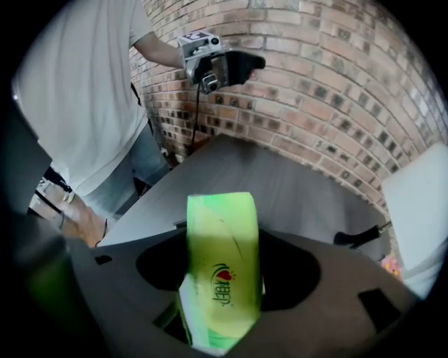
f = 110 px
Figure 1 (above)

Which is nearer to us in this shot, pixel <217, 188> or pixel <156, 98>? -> pixel <217, 188>
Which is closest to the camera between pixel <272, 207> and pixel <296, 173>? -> pixel <272, 207>
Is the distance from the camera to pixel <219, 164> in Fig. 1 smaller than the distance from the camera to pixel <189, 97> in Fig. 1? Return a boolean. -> true
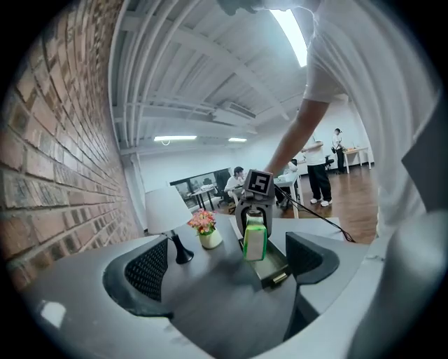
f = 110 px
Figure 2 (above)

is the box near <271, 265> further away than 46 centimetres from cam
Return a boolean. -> false
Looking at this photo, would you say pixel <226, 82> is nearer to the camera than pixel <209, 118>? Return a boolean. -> true
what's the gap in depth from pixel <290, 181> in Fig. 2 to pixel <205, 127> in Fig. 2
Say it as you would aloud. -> two hundred one centimetres
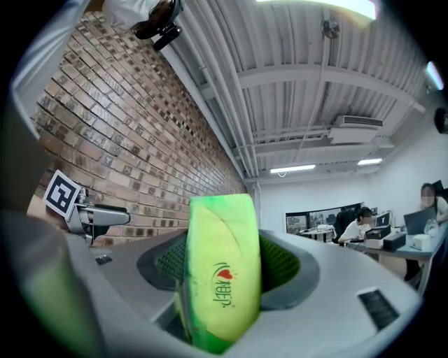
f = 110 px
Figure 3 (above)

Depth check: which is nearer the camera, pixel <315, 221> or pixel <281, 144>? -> pixel <281, 144>
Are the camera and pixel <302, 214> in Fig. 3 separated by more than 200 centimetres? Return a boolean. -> true
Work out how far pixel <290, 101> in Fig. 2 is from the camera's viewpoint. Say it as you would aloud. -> two hundred fifty-six centimetres
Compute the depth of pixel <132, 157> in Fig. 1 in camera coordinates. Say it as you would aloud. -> thirty-two centimetres
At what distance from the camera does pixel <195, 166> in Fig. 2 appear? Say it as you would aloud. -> four hundred twenty-seven centimetres
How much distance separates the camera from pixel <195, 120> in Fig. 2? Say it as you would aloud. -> two hundred forty-six centimetres
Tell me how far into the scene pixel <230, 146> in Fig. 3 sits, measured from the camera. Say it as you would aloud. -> two hundred seventy centimetres
